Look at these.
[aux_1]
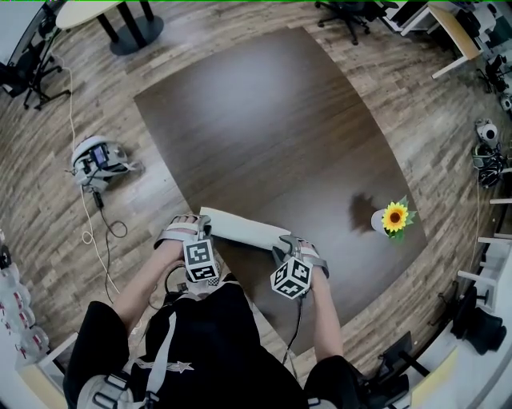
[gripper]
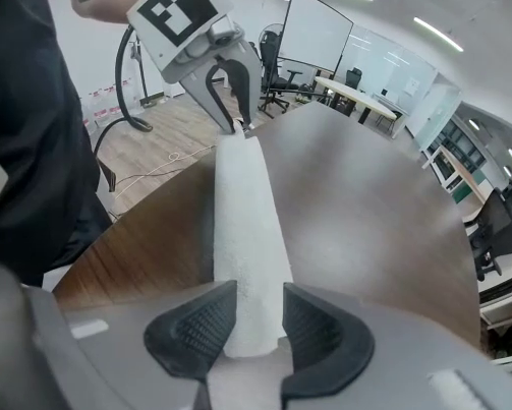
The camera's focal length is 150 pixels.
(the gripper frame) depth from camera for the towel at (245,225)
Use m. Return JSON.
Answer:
{"result_m": 0.138}
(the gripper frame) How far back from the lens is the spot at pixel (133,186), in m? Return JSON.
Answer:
{"result_m": 1.069}
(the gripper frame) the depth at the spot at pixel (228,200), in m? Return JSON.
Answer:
{"result_m": 0.155}
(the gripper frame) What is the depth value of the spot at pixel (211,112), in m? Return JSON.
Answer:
{"result_m": 0.181}
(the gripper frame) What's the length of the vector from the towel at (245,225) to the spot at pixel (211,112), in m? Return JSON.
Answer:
{"result_m": 0.154}
